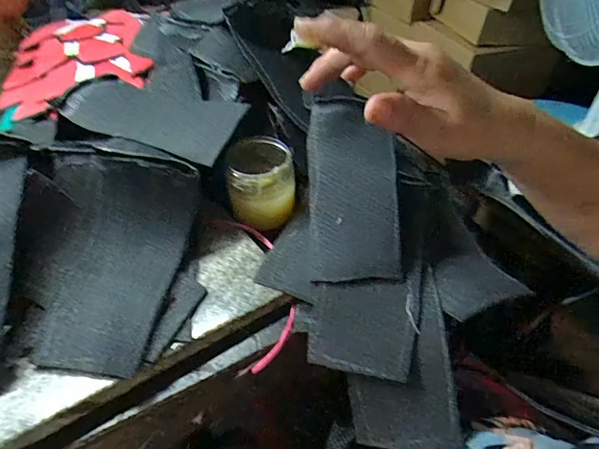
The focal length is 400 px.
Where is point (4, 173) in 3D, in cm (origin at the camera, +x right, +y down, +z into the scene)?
(-25.6, -4.4, 34.7)

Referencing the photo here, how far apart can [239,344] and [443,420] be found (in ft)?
0.600

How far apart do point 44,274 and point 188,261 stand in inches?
4.75

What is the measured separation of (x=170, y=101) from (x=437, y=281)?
0.367 m

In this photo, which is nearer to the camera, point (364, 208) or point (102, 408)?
point (102, 408)

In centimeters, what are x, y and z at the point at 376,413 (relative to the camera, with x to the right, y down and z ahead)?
(6.7, 16.4, 34.7)

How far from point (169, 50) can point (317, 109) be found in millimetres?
250

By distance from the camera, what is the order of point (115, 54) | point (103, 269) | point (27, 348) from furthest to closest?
point (115, 54) → point (103, 269) → point (27, 348)

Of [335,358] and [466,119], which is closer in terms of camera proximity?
[466,119]

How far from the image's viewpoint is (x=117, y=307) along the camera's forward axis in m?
0.336

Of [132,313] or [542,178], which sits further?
[132,313]

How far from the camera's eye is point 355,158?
0.409 m

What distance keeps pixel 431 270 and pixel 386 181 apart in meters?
0.100

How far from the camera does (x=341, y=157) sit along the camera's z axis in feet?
1.348

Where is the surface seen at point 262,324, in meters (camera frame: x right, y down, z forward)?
(-0.034, 0.091, 0.363)

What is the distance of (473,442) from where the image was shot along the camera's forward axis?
33.1cm

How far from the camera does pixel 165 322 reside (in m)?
0.336

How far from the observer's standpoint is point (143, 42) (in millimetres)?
568

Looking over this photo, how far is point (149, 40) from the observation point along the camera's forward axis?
0.560 metres

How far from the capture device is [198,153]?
410mm

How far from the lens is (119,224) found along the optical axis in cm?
38.4

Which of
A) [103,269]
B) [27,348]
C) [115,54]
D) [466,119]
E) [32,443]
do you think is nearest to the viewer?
[466,119]
